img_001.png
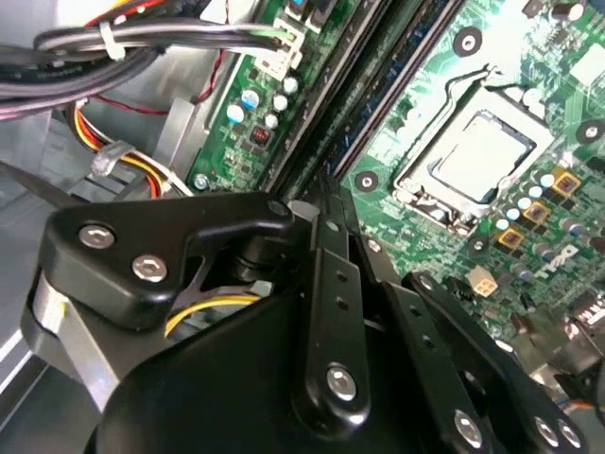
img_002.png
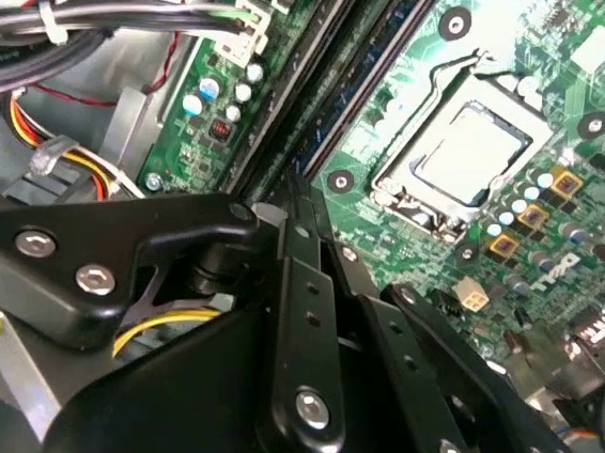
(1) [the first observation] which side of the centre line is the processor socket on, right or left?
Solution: Right.
